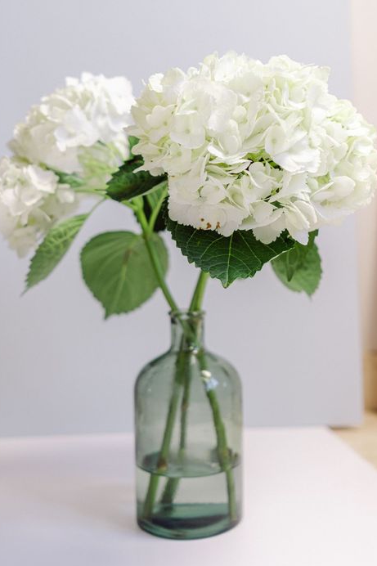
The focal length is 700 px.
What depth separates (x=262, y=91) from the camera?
2.02 ft

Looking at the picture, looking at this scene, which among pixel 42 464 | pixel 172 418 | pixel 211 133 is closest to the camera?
pixel 211 133

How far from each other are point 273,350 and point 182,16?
604 millimetres

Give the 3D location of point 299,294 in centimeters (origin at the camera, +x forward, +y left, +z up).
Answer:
(125, -20, -2)

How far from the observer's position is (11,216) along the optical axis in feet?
2.53

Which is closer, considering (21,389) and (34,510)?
(34,510)

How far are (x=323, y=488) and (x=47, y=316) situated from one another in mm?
540

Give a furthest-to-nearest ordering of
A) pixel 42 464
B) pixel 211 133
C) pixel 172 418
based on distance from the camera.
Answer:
pixel 42 464
pixel 172 418
pixel 211 133

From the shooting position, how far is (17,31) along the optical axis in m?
1.19

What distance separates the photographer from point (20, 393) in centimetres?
121

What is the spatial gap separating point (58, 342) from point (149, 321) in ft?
0.53

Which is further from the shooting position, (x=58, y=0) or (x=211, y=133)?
(x=58, y=0)

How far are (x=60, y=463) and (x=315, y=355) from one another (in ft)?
1.58

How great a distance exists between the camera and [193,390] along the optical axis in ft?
2.64

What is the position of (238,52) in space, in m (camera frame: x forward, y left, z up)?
(1.21, -0.09, 0.40)

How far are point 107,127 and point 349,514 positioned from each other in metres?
0.56

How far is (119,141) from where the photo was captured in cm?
86

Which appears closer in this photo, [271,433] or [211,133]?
[211,133]

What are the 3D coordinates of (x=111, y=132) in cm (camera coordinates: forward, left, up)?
(81, 9, 17)

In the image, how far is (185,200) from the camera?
628 mm

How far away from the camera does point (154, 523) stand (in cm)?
82

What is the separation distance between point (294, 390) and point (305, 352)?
70mm

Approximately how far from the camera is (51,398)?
122cm
